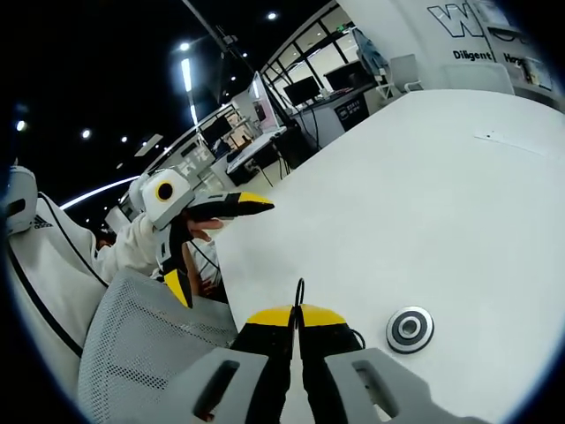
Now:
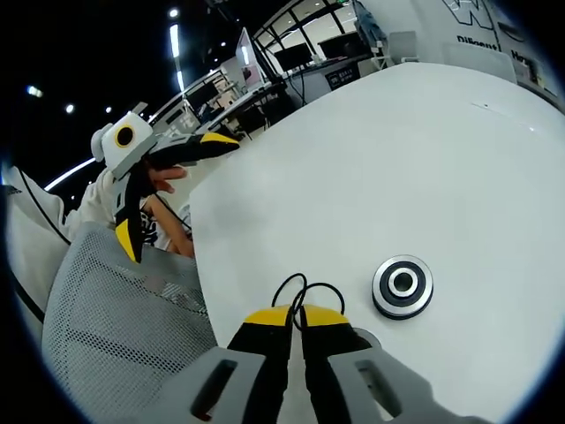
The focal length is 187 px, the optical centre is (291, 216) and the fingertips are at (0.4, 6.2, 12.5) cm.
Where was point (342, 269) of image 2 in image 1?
[360, 310]
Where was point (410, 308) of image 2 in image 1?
[416, 345]
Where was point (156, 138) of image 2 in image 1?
[194, 193]
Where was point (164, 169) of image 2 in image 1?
[203, 221]
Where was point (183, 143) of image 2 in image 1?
[221, 201]
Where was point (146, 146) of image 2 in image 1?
[185, 200]
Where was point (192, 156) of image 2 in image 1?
[230, 213]
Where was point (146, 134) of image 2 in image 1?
[185, 190]
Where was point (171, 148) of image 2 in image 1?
[210, 204]
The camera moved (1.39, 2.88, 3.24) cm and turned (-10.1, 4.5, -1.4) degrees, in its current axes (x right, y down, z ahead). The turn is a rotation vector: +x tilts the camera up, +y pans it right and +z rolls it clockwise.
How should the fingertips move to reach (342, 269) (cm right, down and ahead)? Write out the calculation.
Same point in image 1: (360, 310)
Lens distortion: too large to triangulate
Estimated depth ≈ 14.3 cm
Right of the camera ≈ 4.1 cm
Down from the camera ≈ 4.3 cm
Offset = (right, down, depth) - fingertips = (4.1, 4.3, 14.3) - (0.4, 6.2, 12.5) = (3.7, -1.9, 1.8) cm
Between the fingers? no
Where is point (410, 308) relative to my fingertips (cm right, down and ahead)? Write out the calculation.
Same point in image 1: (416, 345)
Lens distortion: too large to triangulate
Estimated depth ≈ 8.5 cm
Right of the camera ≈ 7.1 cm
Down from the camera ≈ 5.4 cm
Offset = (right, down, depth) - fingertips = (7.1, 5.4, 8.5) - (0.4, 6.2, 12.5) = (6.7, -0.8, -4.0) cm
Between the fingers? no
